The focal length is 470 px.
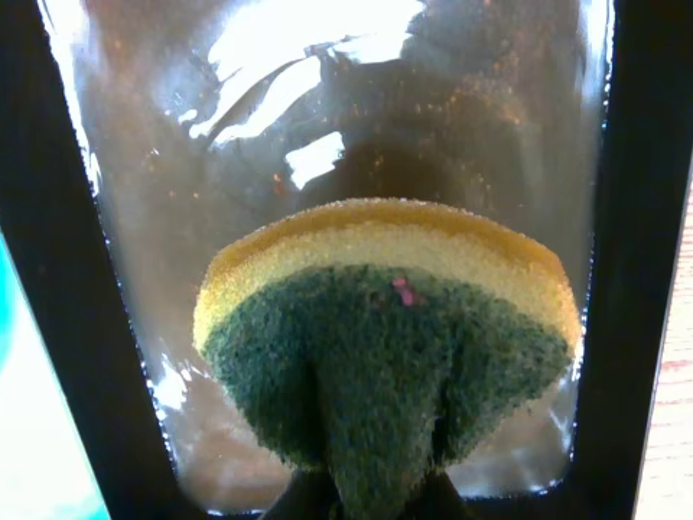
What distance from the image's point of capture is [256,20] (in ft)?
0.479

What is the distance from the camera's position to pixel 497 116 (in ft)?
0.505

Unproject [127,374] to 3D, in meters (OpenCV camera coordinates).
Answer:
(-0.084, 0.044, 0.184)

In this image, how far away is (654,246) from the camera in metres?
0.136

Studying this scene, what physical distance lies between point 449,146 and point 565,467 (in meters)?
0.152

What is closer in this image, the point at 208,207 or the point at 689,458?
the point at 208,207

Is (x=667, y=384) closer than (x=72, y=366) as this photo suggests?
No

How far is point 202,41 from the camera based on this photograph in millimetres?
148

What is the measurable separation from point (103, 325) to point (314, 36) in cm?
12.3

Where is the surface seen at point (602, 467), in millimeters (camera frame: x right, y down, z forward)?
(100, 81, 178)

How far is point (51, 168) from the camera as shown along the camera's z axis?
0.150 meters

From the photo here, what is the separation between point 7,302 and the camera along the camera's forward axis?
7.22 inches

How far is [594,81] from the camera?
14.8 centimetres

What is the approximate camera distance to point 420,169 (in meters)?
0.161

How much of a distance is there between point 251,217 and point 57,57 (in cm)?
7.8

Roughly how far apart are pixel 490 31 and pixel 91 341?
16.8 centimetres

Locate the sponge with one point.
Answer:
(387,332)

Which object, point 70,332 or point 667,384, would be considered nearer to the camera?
point 70,332
